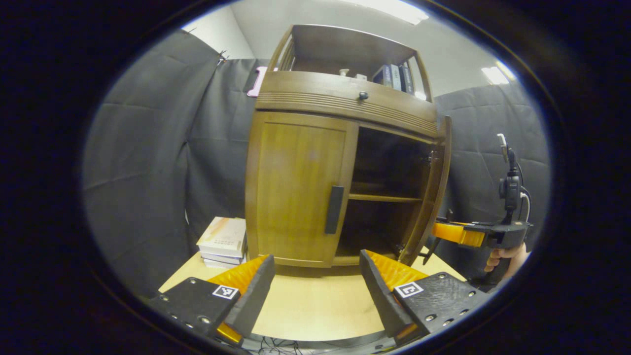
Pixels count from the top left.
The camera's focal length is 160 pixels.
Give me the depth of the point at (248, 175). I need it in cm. It's roughly 43.4 centimetres from the lens.
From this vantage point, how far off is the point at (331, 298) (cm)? About 44.9 centimetres from the camera.
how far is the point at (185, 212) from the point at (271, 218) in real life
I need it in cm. It's about 81.8 centimetres.
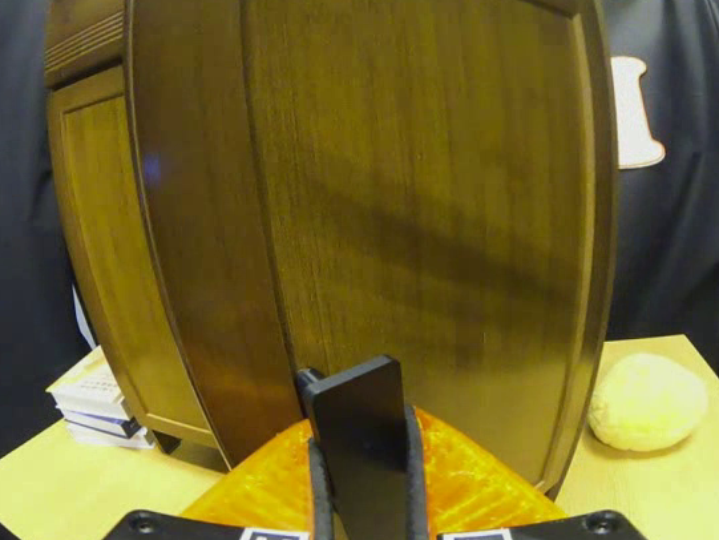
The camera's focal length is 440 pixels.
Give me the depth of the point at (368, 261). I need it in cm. It's roughly 17.4 centimetres from the lens.
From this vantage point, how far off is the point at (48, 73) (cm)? About 32.5 centimetres from the camera.
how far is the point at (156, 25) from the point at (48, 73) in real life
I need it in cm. It's about 39.0 centimetres.
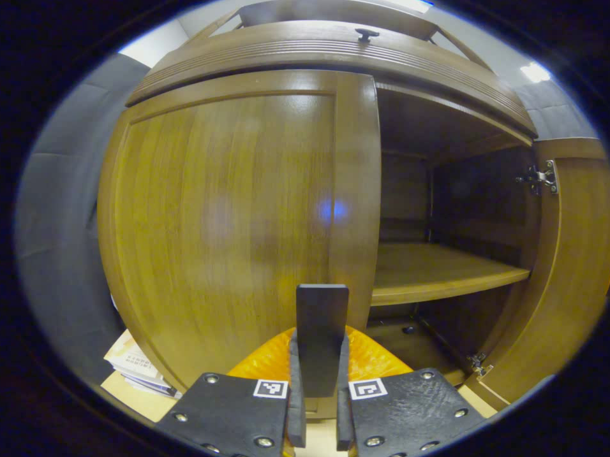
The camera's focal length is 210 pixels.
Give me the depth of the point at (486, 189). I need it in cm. It's roughly 30.2 centimetres from the lens.
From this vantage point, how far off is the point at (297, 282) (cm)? About 16.1 centimetres from the camera.
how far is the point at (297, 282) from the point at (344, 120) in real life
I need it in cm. It's about 15.8 centimetres.
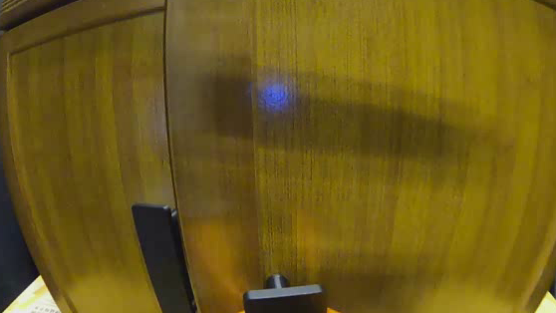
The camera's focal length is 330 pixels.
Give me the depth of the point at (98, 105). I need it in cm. It's roughly 21.5 centimetres from the lens.
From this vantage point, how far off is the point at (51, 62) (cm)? About 21.2 centimetres from the camera.
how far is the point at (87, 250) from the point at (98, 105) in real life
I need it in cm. It's about 16.0 centimetres.
